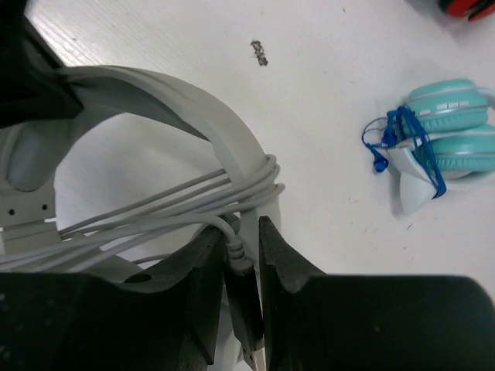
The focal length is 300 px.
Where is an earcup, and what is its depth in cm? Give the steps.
Pixel: (451, 104)
Edges: (442, 81), (451, 130)
Span in pixels = √((451 − 442)² + (130 − 81)²) = 50 px
Real span ≈ 5.3 cm
Distance from the camera = focal length × real span ÷ span in pixels = 300 × 5.3 ÷ 50 = 31.8 cm
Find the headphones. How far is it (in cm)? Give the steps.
Pixel: (437, 134)
Edges: (417, 88), (457, 189)
Span in pixels = √((457 − 417)² + (189 − 88)²) = 109 px
Real span ≈ 12.3 cm
Distance from the camera = focal length × real span ÷ span in pixels = 300 × 12.3 ÷ 109 = 33.9 cm
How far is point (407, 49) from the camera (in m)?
0.37
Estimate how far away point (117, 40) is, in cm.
29.2
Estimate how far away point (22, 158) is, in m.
0.18
